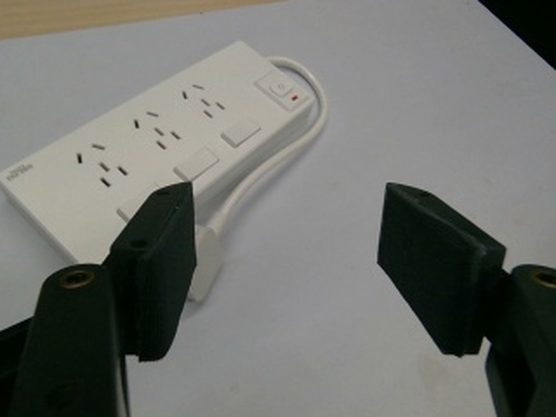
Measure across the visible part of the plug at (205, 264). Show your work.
Real span ≈ 4.3 cm
Edges: (202, 299), (210, 228)
Apparent span = √((210 − 202)² + (299 − 228)²) = 71 px
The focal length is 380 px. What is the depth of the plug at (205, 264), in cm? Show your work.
Depth = focal length × real span / apparent span = 380 × 4.3 / 71 = 23.0 cm
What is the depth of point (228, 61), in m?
0.297
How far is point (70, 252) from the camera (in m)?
0.199
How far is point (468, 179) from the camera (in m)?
0.331
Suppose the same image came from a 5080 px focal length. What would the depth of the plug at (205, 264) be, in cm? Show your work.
Depth = focal length × real span / apparent span = 5080 × 4.3 / 71 = 307.7 cm
